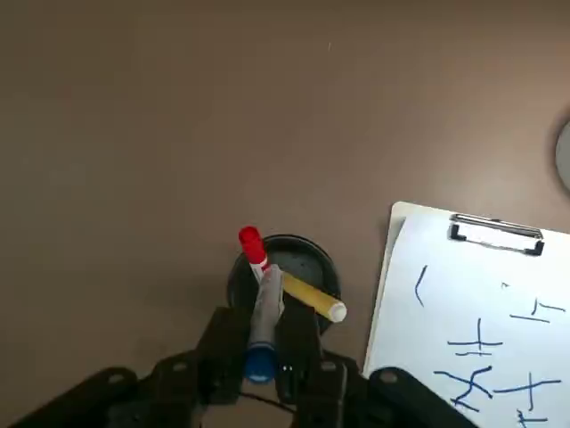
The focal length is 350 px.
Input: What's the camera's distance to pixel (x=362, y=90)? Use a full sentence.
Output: The range from the camera to pixel (x=362, y=90) is 38.2cm.
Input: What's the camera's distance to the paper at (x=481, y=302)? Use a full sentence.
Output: The range from the camera to the paper at (x=481, y=302) is 35.8cm.
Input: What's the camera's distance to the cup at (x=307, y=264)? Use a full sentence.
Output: The range from the camera to the cup at (x=307, y=264) is 30.3cm.
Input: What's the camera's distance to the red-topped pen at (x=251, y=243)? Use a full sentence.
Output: The range from the camera to the red-topped pen at (x=251, y=243) is 25.1cm.
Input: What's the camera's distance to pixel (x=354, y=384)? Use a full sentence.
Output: The range from the camera to pixel (x=354, y=384) is 10.1cm.
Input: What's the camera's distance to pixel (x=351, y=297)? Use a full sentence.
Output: The range from the camera to pixel (x=351, y=297) is 36.4cm.
